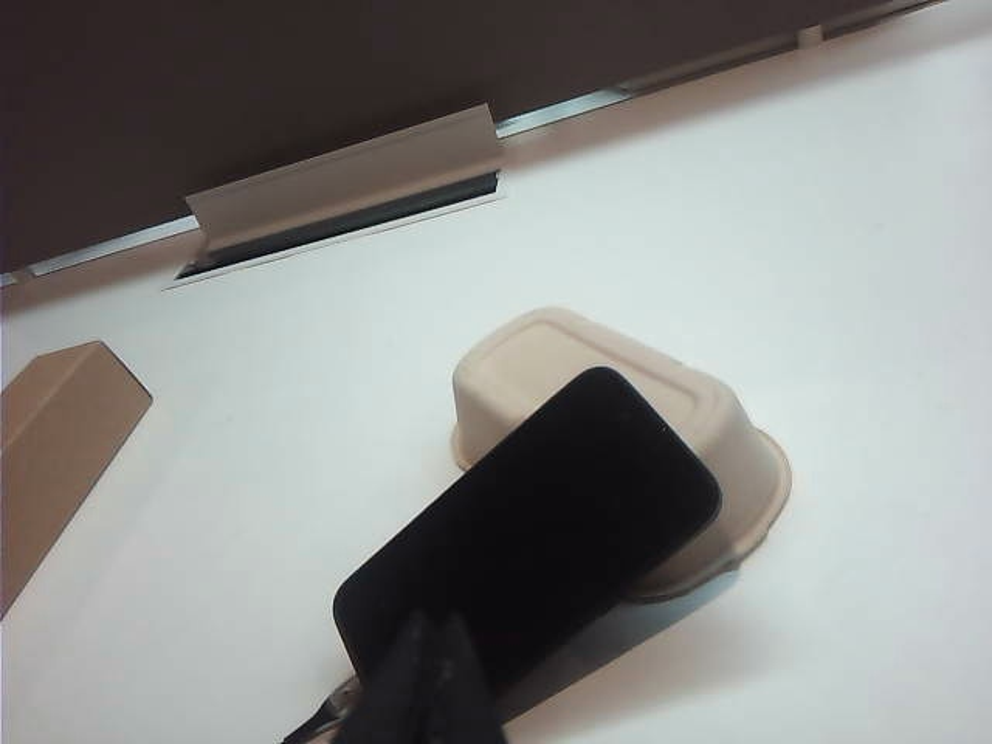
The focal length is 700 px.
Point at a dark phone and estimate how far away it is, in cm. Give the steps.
Location: (594, 492)
Opposite edges: (455, 483), (581, 627)
Size in the image = sqrt((581 - 455)^2 + (627 - 483)^2) = 191 px
Physical size: about 7.9 cm
Depth = focal length * physical size / size in the image = 700 * 7.9 / 191 = 29.0 cm
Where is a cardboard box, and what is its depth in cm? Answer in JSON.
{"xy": [73, 403], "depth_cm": 50.8}
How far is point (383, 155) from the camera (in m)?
0.76
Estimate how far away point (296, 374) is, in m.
0.54
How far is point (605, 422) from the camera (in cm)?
28.5
